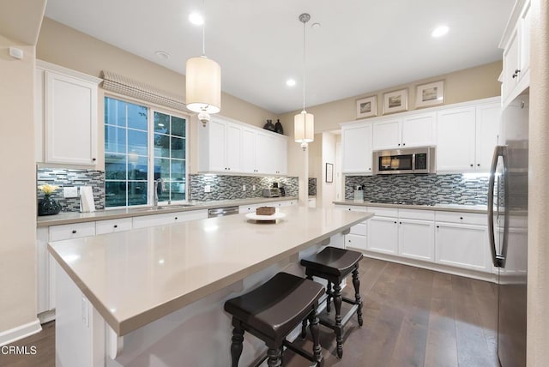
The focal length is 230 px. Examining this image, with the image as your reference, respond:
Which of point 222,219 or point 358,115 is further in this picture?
point 358,115

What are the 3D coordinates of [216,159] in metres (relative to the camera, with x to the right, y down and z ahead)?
(-0.97, -0.39, 3.77)

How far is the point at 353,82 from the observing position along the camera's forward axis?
3777 mm

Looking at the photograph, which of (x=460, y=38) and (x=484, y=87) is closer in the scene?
(x=460, y=38)

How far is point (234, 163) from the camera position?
4090 mm

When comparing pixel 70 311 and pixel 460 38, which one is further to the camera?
pixel 460 38

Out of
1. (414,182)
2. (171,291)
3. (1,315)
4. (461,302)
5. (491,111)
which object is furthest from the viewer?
(414,182)

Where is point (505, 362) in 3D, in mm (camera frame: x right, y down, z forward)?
(1445, 1118, 1409)

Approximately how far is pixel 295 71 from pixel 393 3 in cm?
154

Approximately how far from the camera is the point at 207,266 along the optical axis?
866 mm

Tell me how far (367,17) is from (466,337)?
3.06m

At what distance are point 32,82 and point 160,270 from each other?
2269 millimetres

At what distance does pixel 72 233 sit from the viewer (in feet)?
6.85

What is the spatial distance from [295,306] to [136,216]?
2.18 m

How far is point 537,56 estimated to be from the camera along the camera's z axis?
932 millimetres

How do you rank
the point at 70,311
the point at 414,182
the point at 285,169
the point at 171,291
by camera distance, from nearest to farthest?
the point at 171,291
the point at 70,311
the point at 414,182
the point at 285,169

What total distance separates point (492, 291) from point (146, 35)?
5002 mm

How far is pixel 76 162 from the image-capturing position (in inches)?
93.7

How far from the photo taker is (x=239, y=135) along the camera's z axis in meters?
4.19

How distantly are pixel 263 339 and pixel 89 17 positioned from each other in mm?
3293

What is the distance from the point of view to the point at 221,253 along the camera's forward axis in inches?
40.4

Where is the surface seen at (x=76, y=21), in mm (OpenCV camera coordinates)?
(-2088, -1707, 2381)

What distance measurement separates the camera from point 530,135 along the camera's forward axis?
105cm
